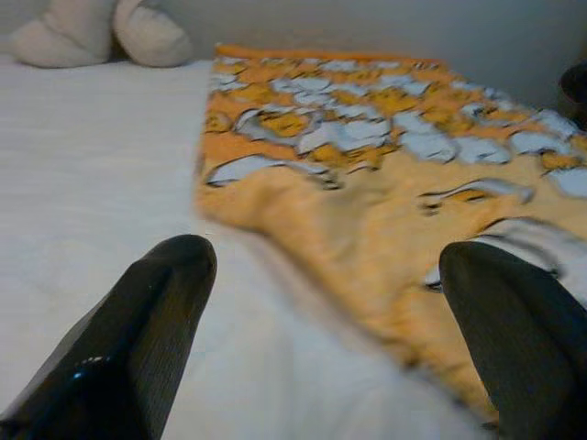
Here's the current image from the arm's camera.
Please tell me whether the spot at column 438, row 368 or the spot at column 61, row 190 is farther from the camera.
spot at column 61, row 190

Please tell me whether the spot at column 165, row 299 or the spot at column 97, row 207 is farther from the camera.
spot at column 97, row 207

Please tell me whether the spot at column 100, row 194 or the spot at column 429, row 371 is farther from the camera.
spot at column 100, row 194

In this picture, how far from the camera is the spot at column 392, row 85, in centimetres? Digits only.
99.9

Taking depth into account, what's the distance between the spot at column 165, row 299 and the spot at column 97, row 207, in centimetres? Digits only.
46.2

